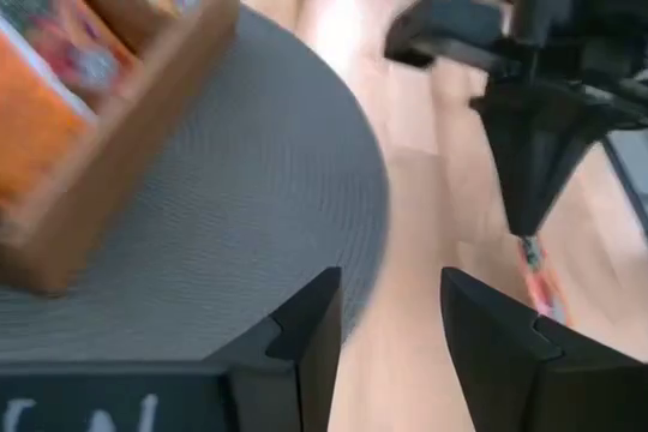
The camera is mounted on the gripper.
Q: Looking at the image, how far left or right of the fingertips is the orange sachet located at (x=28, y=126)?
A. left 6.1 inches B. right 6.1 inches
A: A
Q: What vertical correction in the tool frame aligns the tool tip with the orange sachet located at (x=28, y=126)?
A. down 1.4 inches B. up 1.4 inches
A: B
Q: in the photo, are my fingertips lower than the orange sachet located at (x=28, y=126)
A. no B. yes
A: B
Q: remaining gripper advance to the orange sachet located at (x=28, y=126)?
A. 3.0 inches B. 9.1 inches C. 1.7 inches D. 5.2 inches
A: A
